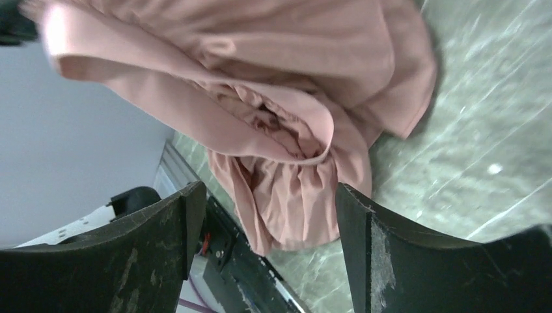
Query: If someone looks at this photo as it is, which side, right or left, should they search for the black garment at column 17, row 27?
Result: left
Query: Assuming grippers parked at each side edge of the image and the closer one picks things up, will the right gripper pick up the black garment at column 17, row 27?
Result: no
